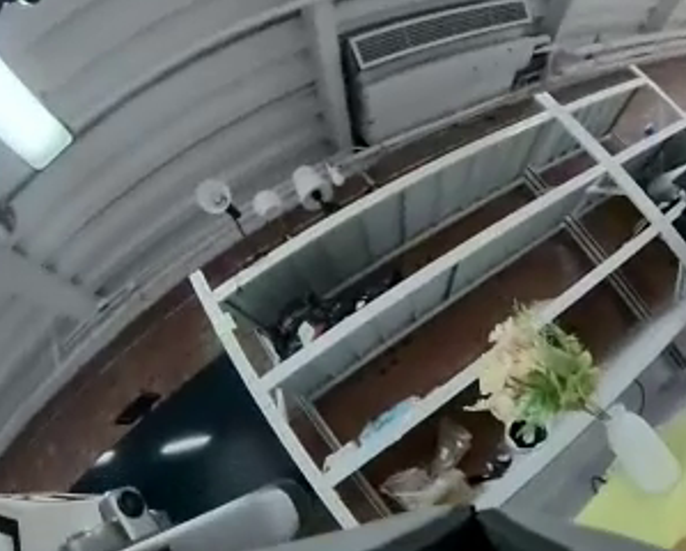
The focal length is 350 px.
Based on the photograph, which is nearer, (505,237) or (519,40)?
(505,237)

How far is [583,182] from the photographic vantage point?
4.995 feet

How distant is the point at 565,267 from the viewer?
2020 mm

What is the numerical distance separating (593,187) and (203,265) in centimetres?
276.0

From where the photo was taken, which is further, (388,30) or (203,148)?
(203,148)

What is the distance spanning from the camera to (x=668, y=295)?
5.690 feet

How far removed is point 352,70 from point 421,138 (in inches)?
33.11

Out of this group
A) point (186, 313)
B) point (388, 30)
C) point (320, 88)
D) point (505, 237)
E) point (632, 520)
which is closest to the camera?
point (632, 520)

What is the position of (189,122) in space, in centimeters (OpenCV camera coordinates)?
(-93.7, -90.0, 212.1)

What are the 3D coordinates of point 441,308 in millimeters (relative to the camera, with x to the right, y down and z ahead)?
(592, 196, 2078)

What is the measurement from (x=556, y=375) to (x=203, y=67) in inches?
87.30

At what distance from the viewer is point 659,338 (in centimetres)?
114.4

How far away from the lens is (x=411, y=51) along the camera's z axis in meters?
1.976

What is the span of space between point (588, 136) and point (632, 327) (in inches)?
50.18

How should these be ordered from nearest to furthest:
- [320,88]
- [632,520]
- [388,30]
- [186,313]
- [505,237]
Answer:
[632,520]
[505,237]
[388,30]
[320,88]
[186,313]

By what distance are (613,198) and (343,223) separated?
6.844 ft

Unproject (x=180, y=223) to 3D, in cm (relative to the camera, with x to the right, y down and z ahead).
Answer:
(-120.2, -39.2, 268.3)

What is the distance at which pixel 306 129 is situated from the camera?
2.615m

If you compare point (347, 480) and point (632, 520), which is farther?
point (347, 480)

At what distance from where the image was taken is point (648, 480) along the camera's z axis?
0.282 metres

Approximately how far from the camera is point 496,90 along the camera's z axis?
2.541 metres

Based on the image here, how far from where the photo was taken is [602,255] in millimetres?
1939

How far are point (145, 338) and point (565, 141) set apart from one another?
342.2cm
